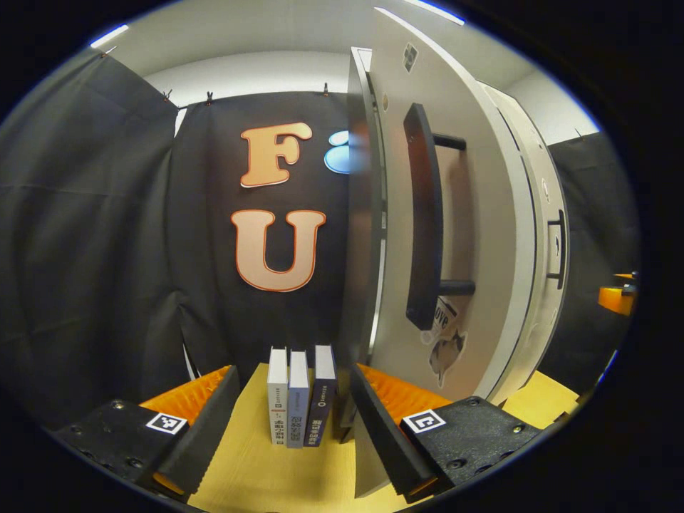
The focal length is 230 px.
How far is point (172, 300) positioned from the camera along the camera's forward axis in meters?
0.61

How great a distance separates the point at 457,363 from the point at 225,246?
2.621ft

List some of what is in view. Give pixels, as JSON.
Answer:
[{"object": "wooden tabletop", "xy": [261, 477]}]

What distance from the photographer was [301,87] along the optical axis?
2.378ft

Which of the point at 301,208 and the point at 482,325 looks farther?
the point at 301,208

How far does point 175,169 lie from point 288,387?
88.8 centimetres

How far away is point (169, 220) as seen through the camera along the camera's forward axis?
0.62 meters

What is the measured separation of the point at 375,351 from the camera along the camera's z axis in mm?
318

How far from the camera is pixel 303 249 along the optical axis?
29.41 inches

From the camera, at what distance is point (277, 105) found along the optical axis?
721mm

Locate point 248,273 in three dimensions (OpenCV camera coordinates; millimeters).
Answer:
(-325, 67, 744)

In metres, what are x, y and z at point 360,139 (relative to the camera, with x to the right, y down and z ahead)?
(0.048, -0.266, 0.406)

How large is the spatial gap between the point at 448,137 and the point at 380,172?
0.22m

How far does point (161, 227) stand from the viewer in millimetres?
592

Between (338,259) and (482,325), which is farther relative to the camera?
(338,259)

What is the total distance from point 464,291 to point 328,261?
2.156 ft

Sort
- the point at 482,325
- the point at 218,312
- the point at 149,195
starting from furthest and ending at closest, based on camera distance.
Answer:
the point at 218,312, the point at 149,195, the point at 482,325

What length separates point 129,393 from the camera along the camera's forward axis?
333mm
